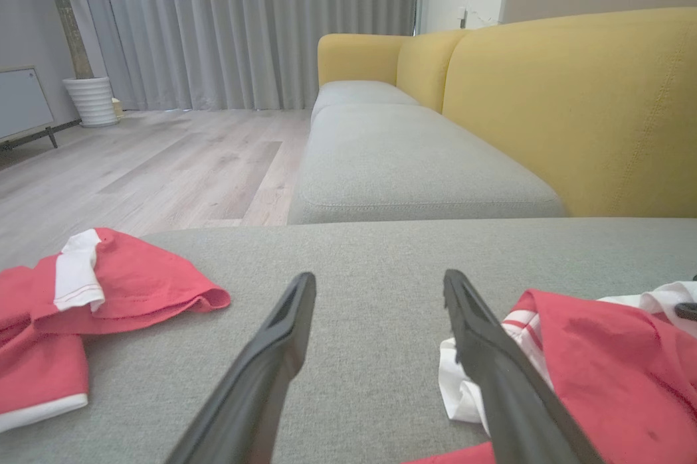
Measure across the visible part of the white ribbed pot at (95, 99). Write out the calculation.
Physical size ≈ 28.0 cm
Edge pixels: (75, 105), (111, 96)
Size in pixels = √((111 - 75)² + (105 - 96)²) = 37 px
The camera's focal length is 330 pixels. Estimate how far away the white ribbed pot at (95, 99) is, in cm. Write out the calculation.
Depth = focal length × physical size / size in pixels = 330 × 28.0 / 37 = 249.7 cm
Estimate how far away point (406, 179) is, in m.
0.65
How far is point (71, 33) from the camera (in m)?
2.35
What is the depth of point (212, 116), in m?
3.07
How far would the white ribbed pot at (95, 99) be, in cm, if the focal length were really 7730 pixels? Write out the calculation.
Depth = focal length × physical size / size in pixels = 7730 × 28.0 / 37 = 5849.7 cm
